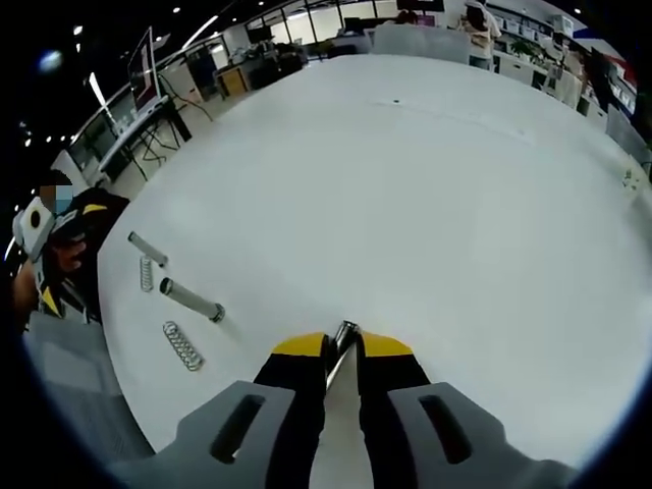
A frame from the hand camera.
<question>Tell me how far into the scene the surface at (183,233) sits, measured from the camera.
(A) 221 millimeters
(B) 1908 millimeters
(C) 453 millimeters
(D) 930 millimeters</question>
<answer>(A)</answer>
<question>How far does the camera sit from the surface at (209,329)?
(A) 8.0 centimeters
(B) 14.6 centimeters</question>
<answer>(B)</answer>
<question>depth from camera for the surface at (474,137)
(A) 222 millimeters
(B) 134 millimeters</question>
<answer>(A)</answer>
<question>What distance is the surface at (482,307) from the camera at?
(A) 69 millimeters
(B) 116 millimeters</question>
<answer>(B)</answer>
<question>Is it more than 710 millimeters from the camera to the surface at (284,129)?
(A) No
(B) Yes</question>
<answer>(A)</answer>
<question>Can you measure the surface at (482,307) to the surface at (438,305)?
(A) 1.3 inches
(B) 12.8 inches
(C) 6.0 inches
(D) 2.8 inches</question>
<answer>(A)</answer>
